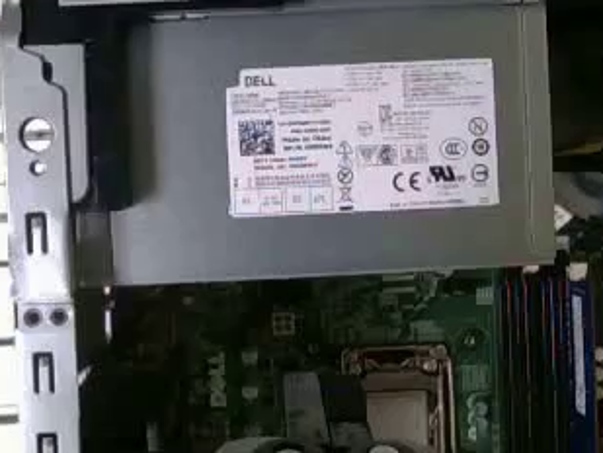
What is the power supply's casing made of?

It seems to be made of grey metal.

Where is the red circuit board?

The circuit board is actually green, and it is below the power supply.

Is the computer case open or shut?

Open

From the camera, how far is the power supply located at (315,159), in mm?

223 millimeters

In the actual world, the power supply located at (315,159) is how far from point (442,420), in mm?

201 millimeters

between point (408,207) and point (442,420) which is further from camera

point (442,420)

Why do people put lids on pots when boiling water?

A lid keeps the heat in, so the water boils faster.

